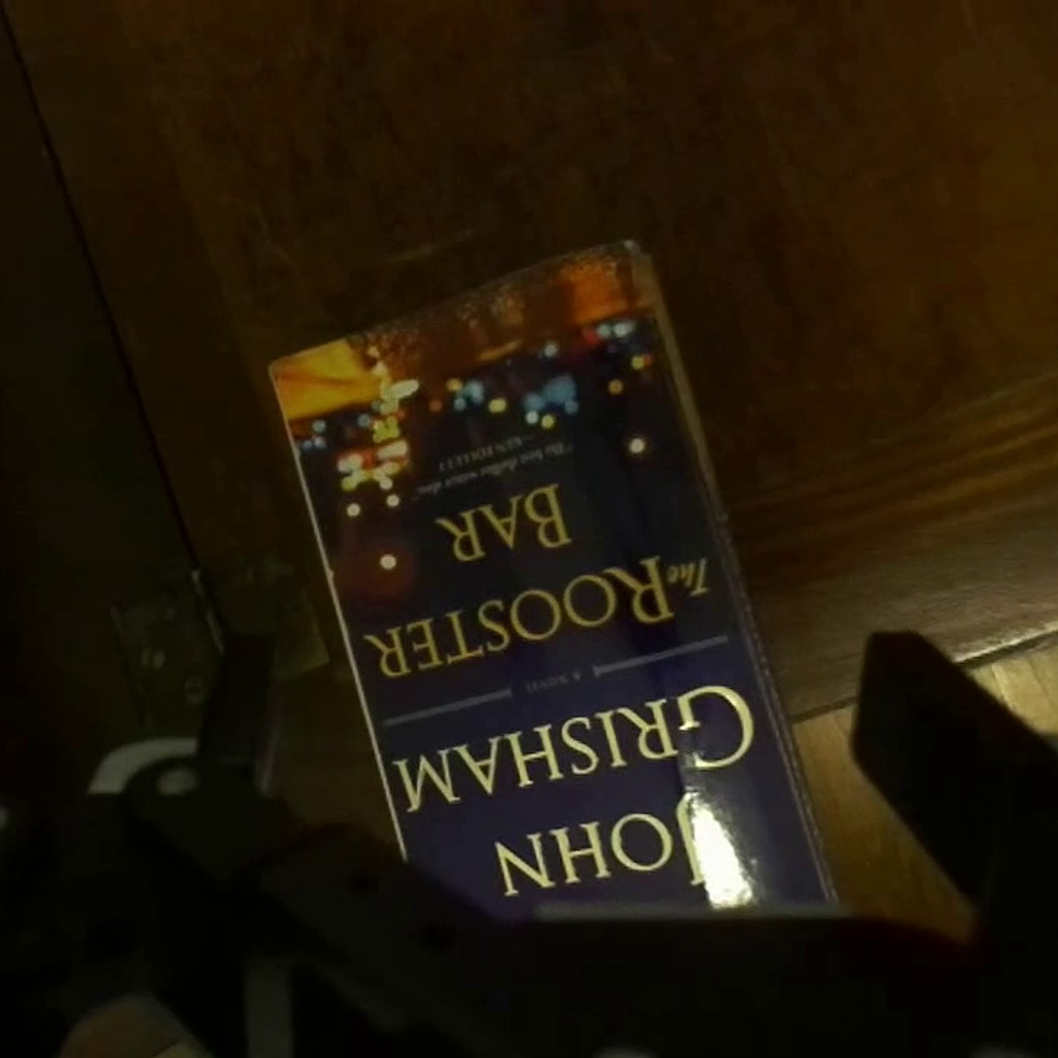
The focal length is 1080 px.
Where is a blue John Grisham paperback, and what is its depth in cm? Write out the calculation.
Location: (581, 736)
Edges: (354, 671), (734, 567)
Span in the image = √((734 - 354)² + (671 - 567)²) = 394 px
Actual span ≈ 10.5 cm
Depth = focal length · actual span / span in the image = 1080 · 10.5 / 394 = 28.8 cm
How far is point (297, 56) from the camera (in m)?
0.342
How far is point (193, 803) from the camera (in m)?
0.111
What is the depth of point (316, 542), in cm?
33.3
